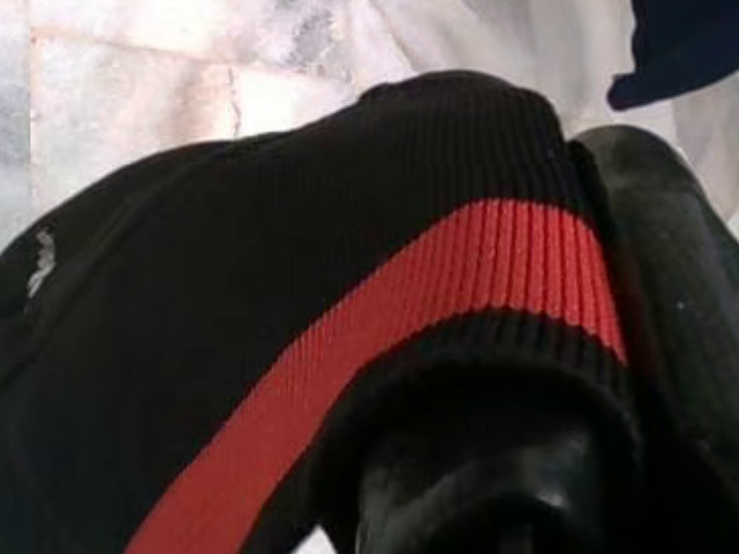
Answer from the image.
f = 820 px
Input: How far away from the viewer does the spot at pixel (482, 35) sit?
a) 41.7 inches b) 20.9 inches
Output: a)
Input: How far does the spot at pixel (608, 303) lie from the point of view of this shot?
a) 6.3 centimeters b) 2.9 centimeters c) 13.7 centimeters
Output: a)
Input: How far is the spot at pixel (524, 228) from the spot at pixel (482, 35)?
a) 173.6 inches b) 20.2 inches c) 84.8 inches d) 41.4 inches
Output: d)
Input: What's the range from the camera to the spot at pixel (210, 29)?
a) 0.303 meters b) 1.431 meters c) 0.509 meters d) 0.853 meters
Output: d)
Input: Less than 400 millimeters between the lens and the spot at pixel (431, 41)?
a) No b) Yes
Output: a)
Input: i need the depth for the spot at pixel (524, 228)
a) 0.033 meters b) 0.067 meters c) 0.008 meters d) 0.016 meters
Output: b)
